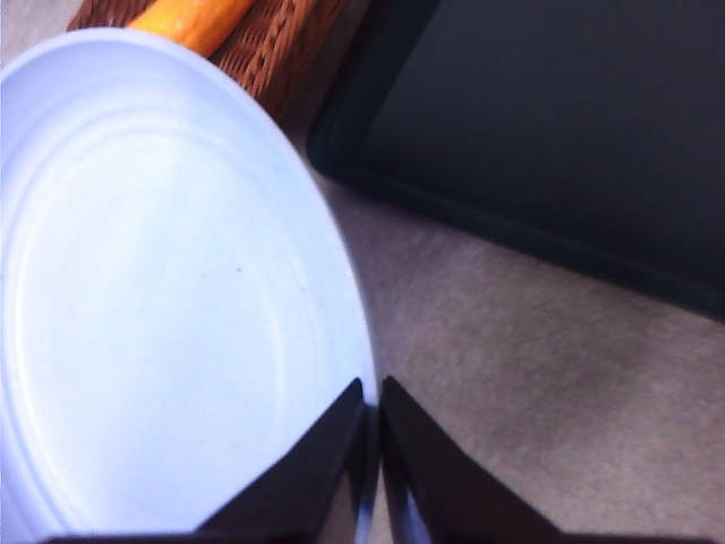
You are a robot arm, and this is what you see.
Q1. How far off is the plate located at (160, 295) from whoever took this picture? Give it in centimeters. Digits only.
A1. 15.5

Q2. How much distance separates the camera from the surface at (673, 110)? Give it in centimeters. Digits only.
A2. 24.7

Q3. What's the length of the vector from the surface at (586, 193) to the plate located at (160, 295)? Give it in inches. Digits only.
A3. 8.0

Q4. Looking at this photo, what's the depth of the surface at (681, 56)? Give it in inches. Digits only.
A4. 9.9

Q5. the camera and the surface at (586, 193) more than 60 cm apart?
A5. nope

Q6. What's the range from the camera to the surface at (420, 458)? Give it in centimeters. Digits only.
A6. 8.2

